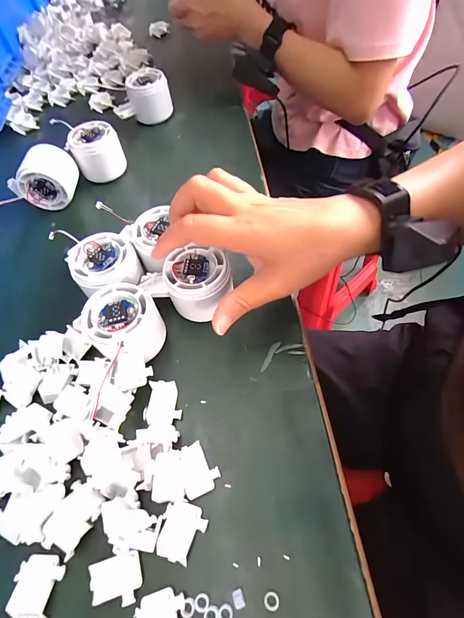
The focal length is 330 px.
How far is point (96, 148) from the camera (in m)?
0.396
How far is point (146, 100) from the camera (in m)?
0.460
